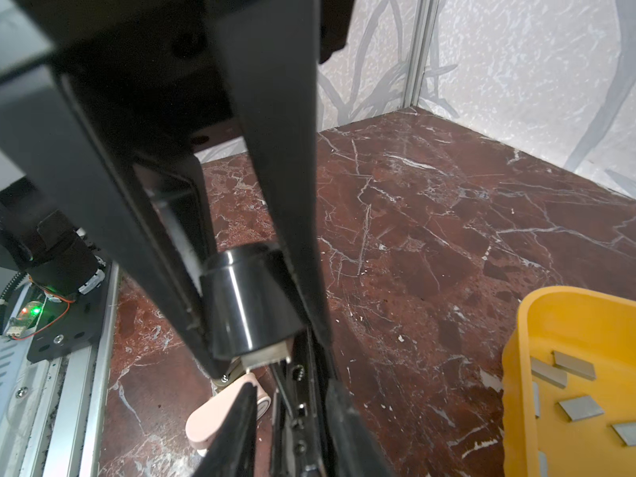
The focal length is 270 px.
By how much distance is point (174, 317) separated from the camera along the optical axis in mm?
64

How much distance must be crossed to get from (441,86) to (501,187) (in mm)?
358

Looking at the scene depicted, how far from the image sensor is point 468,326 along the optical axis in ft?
0.961

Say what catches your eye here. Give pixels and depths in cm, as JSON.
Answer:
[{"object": "staples", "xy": [581, 408], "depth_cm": 23.5}]

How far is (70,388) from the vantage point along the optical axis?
0.796ft

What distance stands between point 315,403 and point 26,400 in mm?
339

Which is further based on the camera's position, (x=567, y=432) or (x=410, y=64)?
(x=410, y=64)

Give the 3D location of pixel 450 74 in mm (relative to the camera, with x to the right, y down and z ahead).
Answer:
(302, -357, 667)

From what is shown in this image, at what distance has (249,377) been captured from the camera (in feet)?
0.751

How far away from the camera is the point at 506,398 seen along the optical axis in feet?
0.754

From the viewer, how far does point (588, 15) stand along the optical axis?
1.483 ft

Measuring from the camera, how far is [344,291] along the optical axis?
1.060ft

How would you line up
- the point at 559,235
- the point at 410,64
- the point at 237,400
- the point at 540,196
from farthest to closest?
the point at 410,64 > the point at 540,196 > the point at 559,235 > the point at 237,400

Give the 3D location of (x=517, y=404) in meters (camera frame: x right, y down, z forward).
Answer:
(0.132, 0.104, 0.196)

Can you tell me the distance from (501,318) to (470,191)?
0.728ft

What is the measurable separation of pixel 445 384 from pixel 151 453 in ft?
0.852

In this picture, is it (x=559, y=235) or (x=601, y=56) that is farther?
(x=601, y=56)

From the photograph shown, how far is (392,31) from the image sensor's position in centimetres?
66.1
